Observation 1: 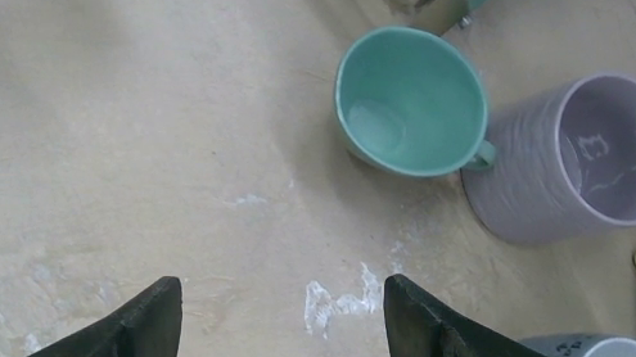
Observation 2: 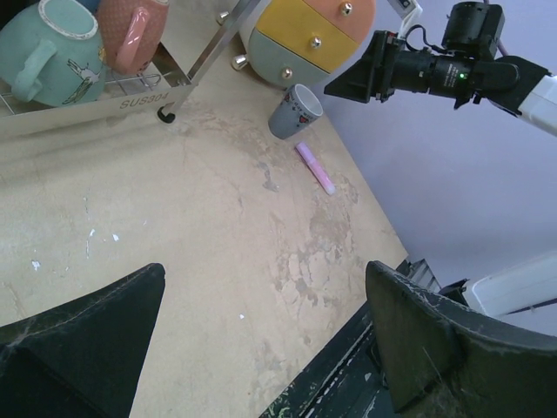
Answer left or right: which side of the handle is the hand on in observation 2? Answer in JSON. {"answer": "right"}
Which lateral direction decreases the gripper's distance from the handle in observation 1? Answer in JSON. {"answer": "right"}
